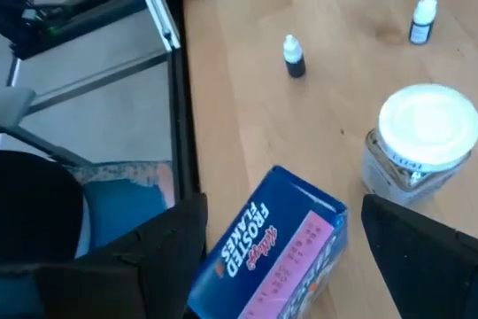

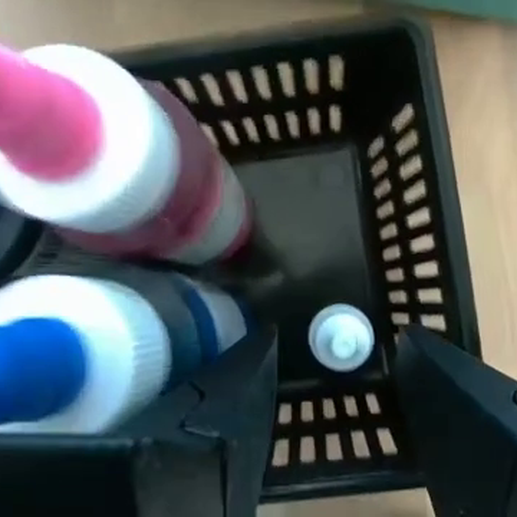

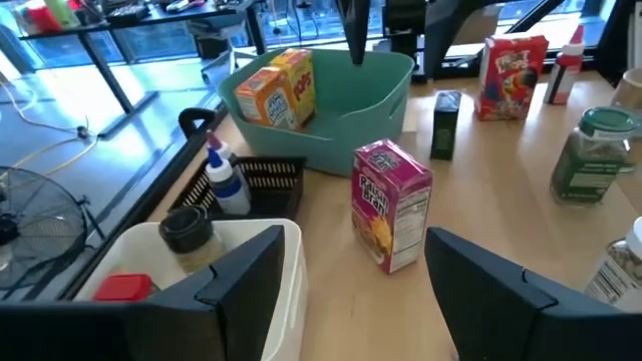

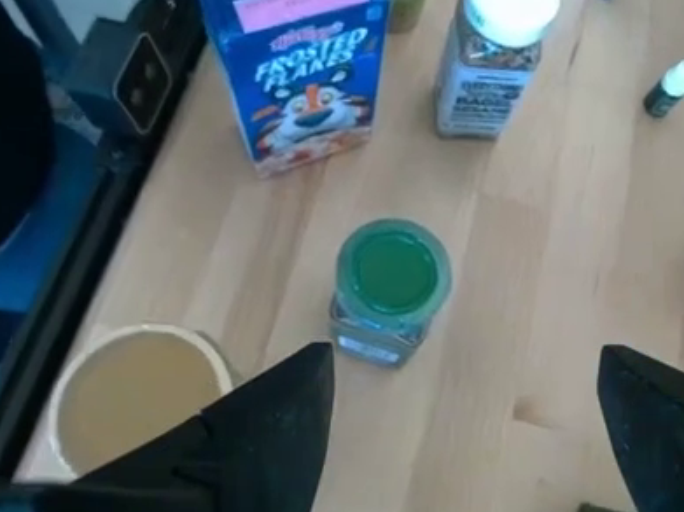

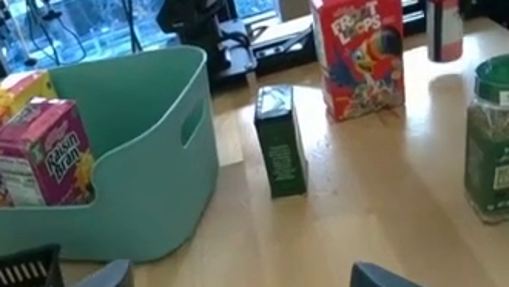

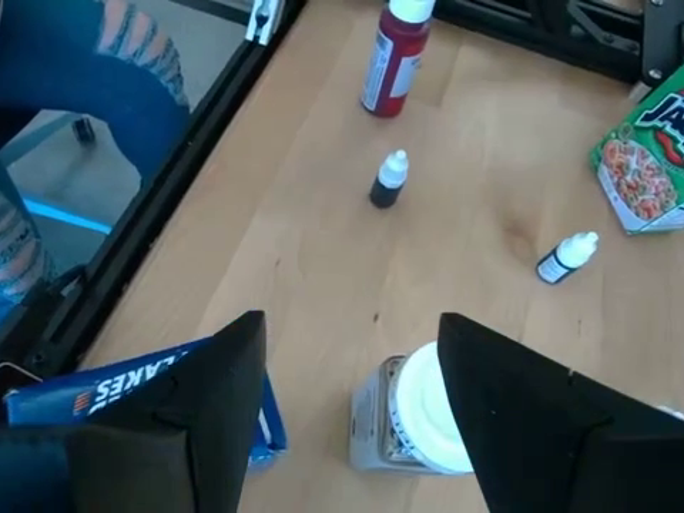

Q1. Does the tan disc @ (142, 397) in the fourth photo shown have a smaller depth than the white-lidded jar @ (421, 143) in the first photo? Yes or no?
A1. no

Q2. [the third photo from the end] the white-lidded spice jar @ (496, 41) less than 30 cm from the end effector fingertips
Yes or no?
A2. yes

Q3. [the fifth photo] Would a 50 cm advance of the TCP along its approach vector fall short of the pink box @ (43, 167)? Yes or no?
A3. no

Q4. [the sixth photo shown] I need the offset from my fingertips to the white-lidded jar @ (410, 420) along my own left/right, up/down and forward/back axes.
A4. 2.2 cm to the right, then 5.2 cm down, then 3.1 cm forward

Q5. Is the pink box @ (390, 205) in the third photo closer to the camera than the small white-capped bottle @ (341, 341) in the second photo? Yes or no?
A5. no

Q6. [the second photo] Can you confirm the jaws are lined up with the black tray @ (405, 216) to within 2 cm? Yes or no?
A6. no

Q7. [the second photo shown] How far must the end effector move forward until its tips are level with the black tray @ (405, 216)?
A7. 3.0 cm

